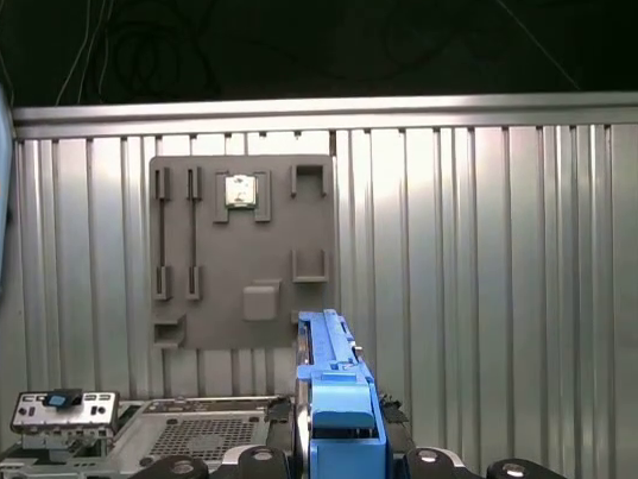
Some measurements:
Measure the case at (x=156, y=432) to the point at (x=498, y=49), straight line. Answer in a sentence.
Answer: Taking depth into account, the case at (x=156, y=432) and the point at (x=498, y=49) are 137.6 cm apart.
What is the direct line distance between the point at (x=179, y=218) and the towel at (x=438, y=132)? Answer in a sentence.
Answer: The camera can't see the towel from here.
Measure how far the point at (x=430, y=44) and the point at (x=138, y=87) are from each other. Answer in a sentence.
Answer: Measured point to point, the point at (x=430, y=44) and the point at (x=138, y=87) are 85.6 cm apart.
